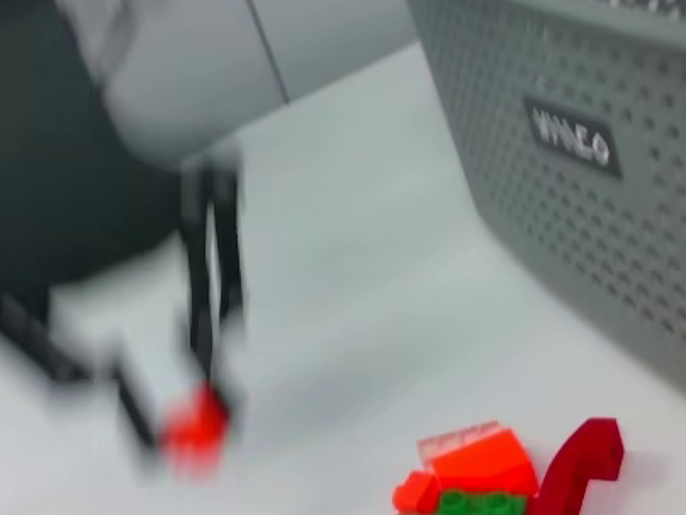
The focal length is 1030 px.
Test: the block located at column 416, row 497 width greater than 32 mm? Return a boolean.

false

